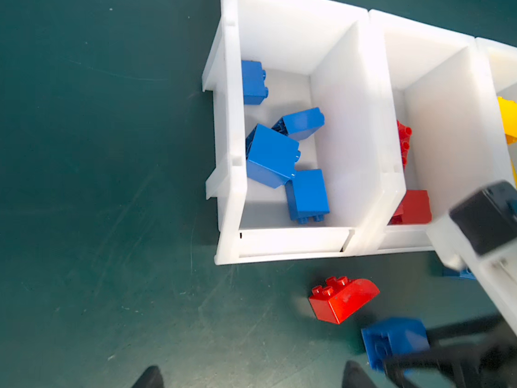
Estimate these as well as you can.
### For a 7cm opening, is the blue brick at (304,190) narrow enough?
A) No
B) Yes
B) Yes

### I need the actual distance from the blue brick at (304,190) to the yellow lego at (511,109), not the on-screen one.
A) 99cm
B) 26cm
C) 13cm
D) 51cm
B) 26cm

